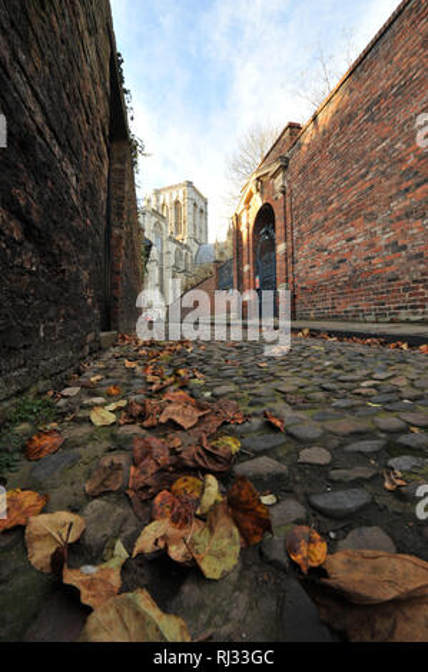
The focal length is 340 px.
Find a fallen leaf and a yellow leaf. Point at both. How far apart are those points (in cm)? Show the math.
Fallen leaf: pixel (133, 621), depth: about 32.3 cm
Yellow leaf: pixel (216, 544), depth: about 34.3 cm
Difference in the image plane: about 10.0 cm
Depth difference = 34.3 - 32.3 = 2.0 cm
Straight-line distance = sqrt(difference in the image plane^2 + depth difference^2) = sqrt(10.0^2 + 2.0^2) = 10.2 cm
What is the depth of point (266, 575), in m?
0.336
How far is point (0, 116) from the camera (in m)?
0.399
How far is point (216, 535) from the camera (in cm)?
34.5
